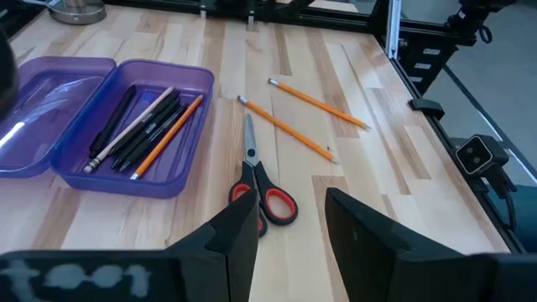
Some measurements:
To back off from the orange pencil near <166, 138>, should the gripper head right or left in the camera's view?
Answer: right
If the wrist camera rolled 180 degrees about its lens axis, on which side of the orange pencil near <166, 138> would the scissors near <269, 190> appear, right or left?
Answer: left
